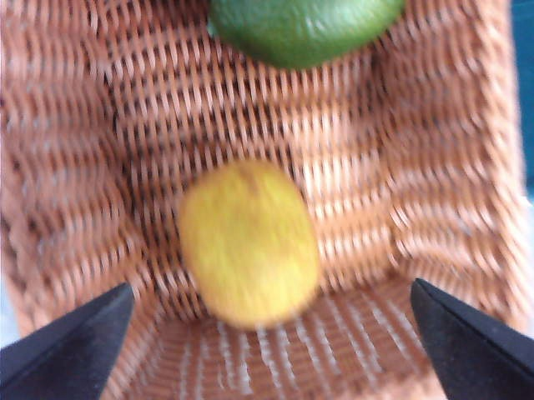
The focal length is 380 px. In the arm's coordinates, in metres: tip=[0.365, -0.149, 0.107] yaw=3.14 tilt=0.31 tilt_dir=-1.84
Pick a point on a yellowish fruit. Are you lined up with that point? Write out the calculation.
Yellowish fruit: pixel (249, 243)
Spot straight below the gripper: (270, 272)
Offset right in the image: about -0.008 m
Offset up in the image: about 0.011 m
Image right, in the arm's axes = (cos(yaw), sin(yaw)) = (cos(3.14), sin(3.14)) = (-1.000, 0.002)
Image up, in the arm's axes = (-sin(yaw), cos(yaw)) = (-0.002, -1.000)
Move = offset right * image right + offset up * image up = -0.008 * (-1.000, 0.002) + 0.011 * (-0.002, -1.000) = (0.008, -0.011) m
Goal = tip + move = (0.365, -0.149) + (0.008, -0.011) = (0.373, -0.160) m
Length of the move = sqrt(0.008^2 + (-0.011)^2) = 0.014 m
Lined up (within 0.02 m)? 0.014 < 0.02, so yes
